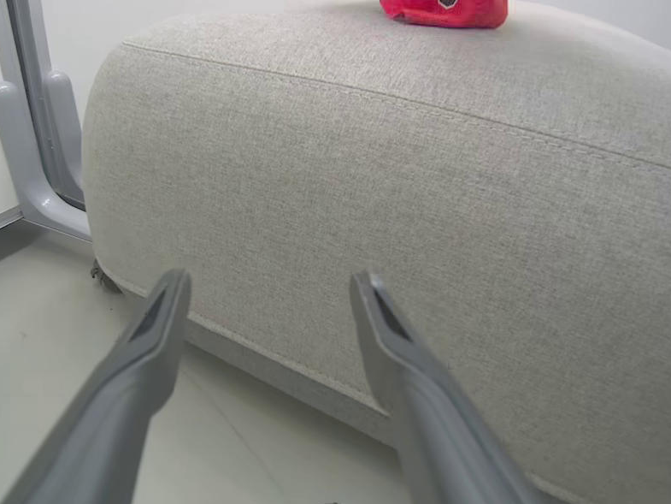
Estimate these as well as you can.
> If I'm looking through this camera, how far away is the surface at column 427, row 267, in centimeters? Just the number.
25.6
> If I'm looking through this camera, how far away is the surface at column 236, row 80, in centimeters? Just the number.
27.1
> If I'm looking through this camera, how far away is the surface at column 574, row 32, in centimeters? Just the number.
33.8
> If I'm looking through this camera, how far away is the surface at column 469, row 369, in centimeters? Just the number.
27.6
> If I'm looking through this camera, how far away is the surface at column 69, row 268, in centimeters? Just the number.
56.3
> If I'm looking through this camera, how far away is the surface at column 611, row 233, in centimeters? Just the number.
22.2
